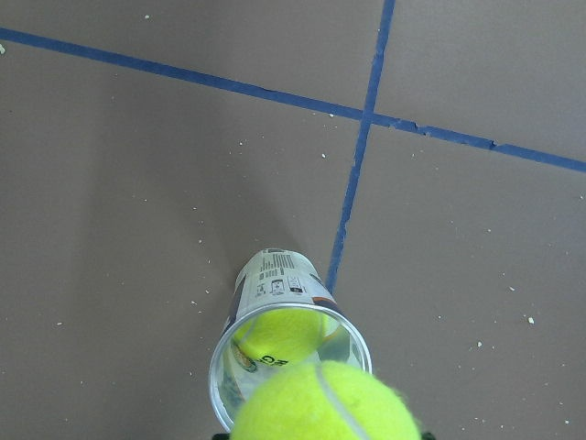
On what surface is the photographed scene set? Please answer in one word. Floor
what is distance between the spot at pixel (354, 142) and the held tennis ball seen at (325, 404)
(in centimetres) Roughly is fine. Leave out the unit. 29
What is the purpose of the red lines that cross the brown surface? The lines crossing the brown surface are blue, not red, and their purpose cannot be determined from the photo.
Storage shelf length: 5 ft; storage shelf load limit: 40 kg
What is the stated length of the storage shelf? 5 ft
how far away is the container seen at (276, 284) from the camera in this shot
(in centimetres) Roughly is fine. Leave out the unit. 25
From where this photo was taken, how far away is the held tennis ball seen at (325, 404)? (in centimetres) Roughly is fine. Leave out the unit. 15
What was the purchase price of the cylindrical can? The price of the cylindrical can cannot be determined from the photo.
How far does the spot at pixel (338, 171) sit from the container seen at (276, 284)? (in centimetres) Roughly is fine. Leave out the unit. 18
